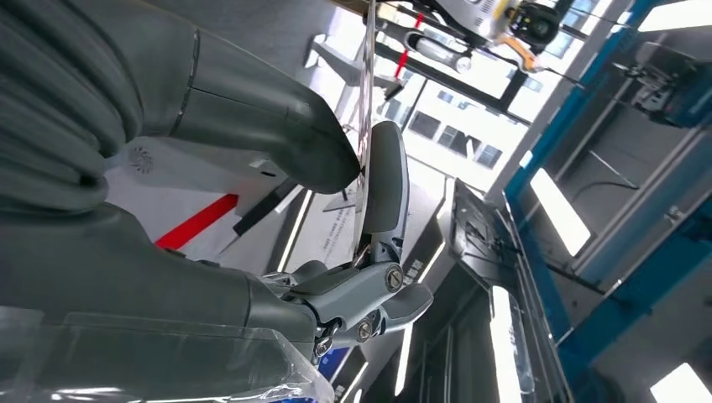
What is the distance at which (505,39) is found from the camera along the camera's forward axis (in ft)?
5.628

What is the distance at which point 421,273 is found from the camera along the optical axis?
587.2cm

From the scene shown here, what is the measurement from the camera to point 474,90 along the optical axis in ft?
17.688

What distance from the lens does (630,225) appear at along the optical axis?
1904 mm

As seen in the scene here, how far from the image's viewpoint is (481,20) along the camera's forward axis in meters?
1.677

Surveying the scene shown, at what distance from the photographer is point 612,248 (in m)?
1.969

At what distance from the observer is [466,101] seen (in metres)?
5.577

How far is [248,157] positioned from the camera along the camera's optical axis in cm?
116.2

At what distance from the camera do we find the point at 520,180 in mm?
3959

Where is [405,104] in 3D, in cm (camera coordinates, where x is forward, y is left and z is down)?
(581.7, -79.9, -162.8)
